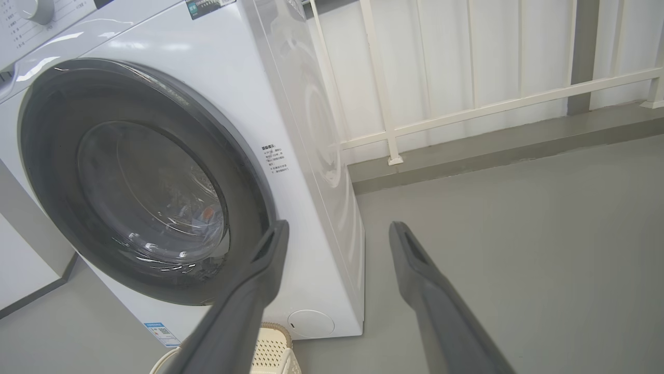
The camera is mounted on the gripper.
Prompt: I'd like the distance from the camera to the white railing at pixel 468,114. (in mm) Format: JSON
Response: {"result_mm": 1204}

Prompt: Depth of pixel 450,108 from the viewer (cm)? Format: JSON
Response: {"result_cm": 123.1}

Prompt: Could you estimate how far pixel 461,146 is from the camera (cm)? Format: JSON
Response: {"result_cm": 128.7}

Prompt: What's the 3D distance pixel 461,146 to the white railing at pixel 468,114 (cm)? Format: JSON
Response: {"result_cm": 15.9}

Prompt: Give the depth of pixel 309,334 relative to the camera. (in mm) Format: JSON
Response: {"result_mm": 620}

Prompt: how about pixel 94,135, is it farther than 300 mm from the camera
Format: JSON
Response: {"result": true}

